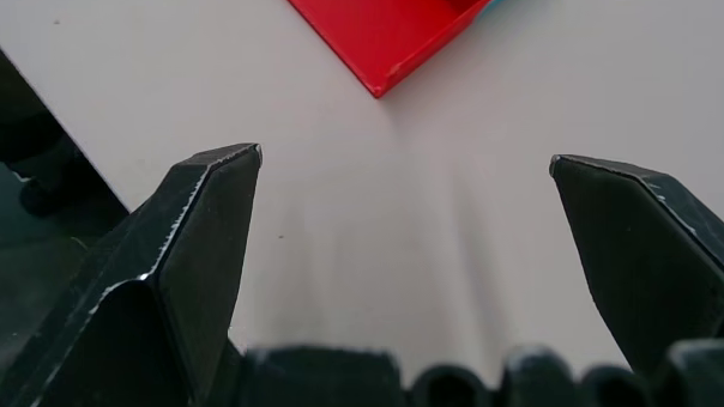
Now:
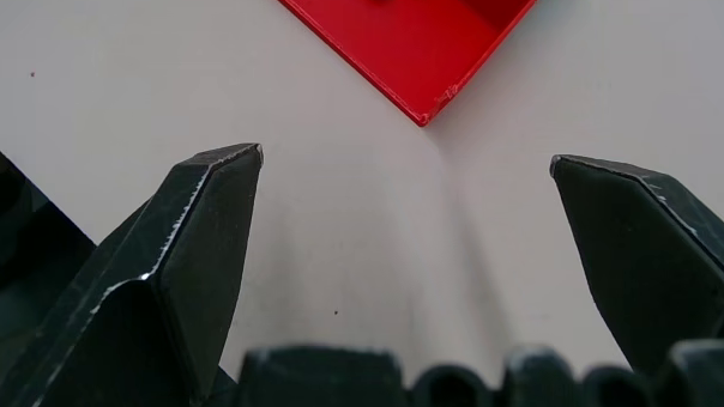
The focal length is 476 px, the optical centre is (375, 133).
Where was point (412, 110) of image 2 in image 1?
[369, 83]
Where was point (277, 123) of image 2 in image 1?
[251, 83]
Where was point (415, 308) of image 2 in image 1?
[345, 246]
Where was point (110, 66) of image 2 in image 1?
[121, 23]
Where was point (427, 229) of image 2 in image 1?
[367, 184]
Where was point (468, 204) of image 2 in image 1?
[408, 168]
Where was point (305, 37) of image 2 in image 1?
[286, 12]
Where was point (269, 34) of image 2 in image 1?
[255, 7]
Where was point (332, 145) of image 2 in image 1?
[295, 105]
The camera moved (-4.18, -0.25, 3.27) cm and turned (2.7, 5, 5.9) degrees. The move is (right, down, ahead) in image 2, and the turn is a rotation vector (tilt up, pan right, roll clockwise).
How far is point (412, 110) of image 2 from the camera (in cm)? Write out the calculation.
Match in image 1: (369, 83)
Lens distortion: small
Corrected for the turn = (369, 83) rotated by (-2.7, -5, -5.9) degrees = (323, 108)
Parallax in x = 323 − 412 = -89 px
Pixels from centre = 323 − 375 = -52 px
Depth = (focal length × move right − pixels from centre × move ahead) / parallax = (476 × (-4.18) − (-52) × 3.27) / (-89) = (-1989.68 − (-170.04)) / (-89) = -1819.64 / (-89) = 20.4 cm
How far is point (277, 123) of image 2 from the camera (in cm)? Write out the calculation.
Match in image 1: (251, 83)
Lens distortion: small
Corrected for the turn = (251, 83) rotated by (-2.7, -5, -5.9) degrees = (203, 120)
Parallax in x = 203 − 277 = -74 px
Pixels from centre = 203 − 375 = -172 px
Depth = (focal length × move right − pixels from centre × move ahead) / parallax = (476 × (-4.18) − (-172) × 3.27) / (-74) = (-1989.68 − (-562.44)) / (-74) = -1427.24 / (-74) = 19.3 cm
